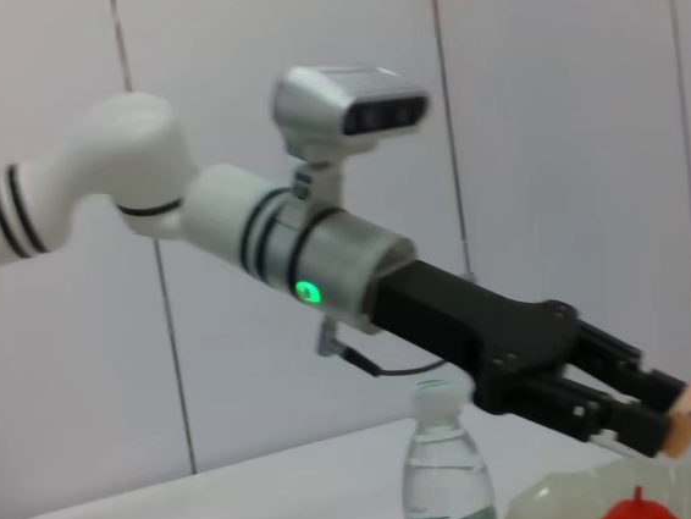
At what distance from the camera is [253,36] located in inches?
35.63

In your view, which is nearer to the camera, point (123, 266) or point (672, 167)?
point (672, 167)

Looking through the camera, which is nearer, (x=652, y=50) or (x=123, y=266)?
(x=652, y=50)

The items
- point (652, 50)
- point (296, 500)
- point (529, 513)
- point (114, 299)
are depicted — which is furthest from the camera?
point (114, 299)

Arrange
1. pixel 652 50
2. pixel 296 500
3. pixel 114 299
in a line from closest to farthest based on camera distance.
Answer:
1. pixel 652 50
2. pixel 296 500
3. pixel 114 299

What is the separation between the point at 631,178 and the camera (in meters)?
0.691

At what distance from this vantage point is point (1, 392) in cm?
84.0

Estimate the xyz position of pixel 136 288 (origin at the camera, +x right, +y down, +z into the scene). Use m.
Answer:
(-0.245, 0.034, 0.877)

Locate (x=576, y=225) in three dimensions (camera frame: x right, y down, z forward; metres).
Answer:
(0.245, -0.036, 0.780)

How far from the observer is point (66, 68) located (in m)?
0.844

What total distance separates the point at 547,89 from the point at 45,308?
604 mm

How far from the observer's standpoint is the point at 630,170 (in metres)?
0.691

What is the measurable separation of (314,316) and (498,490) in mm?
328

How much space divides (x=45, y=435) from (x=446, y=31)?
2.271 feet

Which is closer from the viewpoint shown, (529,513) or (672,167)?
(529,513)

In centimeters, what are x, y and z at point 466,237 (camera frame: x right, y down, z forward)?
(16.5, -3.0, 100.1)

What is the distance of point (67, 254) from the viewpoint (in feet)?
2.796

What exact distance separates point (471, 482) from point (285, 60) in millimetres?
613

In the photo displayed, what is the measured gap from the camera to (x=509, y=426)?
0.903 m

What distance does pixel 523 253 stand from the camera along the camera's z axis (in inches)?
34.70

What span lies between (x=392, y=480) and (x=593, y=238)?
1.084 ft

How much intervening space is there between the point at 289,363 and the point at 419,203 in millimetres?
271

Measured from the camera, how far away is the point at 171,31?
34.49 inches
